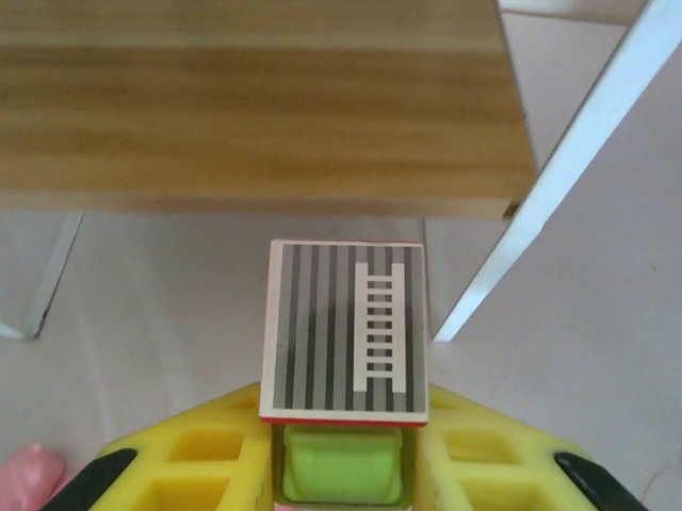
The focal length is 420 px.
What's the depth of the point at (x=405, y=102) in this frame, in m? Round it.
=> I'd say 0.16 m.
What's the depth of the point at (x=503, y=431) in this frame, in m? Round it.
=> I'd say 0.07 m.
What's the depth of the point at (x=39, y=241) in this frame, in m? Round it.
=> I'd say 0.32 m.
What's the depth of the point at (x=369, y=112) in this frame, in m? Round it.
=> I'd say 0.16 m.
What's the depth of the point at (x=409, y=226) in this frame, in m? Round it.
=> I'd say 0.32 m.
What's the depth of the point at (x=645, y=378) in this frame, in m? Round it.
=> I'd say 0.27 m.
